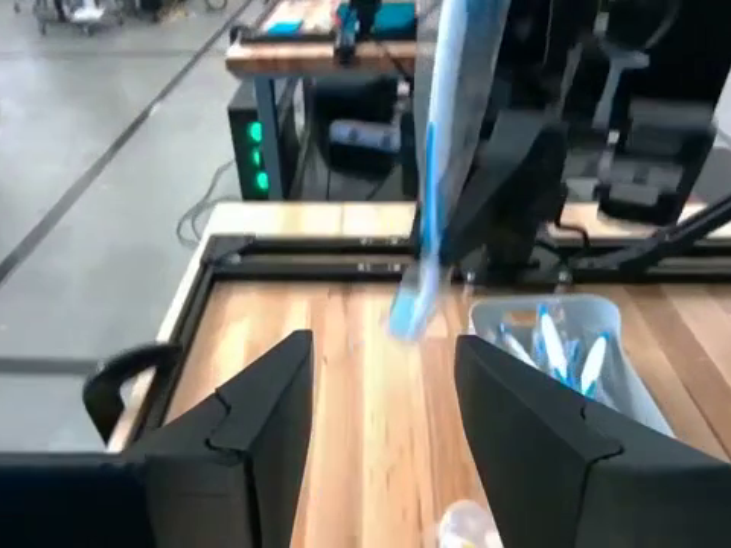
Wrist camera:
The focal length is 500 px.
The z-distance from the camera to the handle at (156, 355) is 480 mm.
The left/right gap between the gripper fingers and the handle measures 195 mm to the left.
